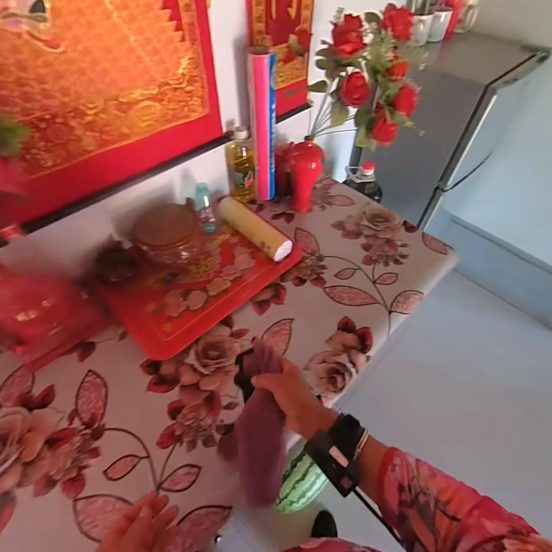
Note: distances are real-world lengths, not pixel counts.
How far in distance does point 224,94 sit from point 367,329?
0.648m

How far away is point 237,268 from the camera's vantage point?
76.7 centimetres

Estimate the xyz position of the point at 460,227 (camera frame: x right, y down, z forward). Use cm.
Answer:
(81.0, -21.1, 134.3)

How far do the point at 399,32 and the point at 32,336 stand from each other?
87.3cm

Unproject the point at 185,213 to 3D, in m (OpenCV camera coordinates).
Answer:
(-0.208, -0.142, 0.703)

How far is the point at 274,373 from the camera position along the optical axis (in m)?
0.458

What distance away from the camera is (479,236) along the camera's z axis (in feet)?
4.186

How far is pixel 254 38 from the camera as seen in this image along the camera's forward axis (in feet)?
2.250

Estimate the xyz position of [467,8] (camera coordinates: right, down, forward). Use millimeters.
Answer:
(639, -895, 1025)

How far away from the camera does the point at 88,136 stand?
1.870 ft

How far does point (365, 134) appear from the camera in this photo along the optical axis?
2.089 ft

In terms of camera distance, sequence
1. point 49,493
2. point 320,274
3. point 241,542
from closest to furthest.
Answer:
point 49,493 → point 320,274 → point 241,542

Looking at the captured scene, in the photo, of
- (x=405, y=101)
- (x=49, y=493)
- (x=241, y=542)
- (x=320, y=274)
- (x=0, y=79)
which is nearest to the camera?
(x=0, y=79)

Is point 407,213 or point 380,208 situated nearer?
point 380,208

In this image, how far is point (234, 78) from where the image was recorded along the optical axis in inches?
28.43

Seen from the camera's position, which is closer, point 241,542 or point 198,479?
point 198,479

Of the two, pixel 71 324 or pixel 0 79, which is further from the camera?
pixel 71 324

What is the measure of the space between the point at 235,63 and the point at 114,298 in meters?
0.602

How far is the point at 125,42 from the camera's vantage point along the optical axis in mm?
528

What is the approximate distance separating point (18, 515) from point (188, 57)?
84.4 cm

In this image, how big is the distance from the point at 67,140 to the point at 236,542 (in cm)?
122.8

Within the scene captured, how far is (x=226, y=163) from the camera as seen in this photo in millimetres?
832

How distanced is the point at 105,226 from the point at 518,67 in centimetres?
130.1
